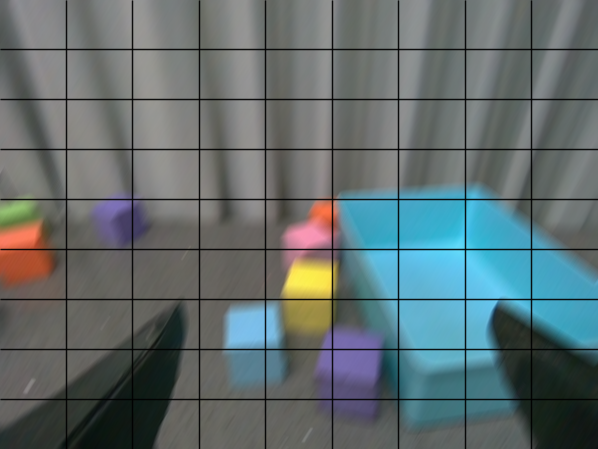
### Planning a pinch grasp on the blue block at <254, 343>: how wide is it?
My estimate is 5.7 centimeters.

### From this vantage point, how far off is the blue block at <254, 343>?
Its depth is about 37.4 centimeters.

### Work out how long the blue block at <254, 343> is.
Around 8.4 centimeters, longest side.

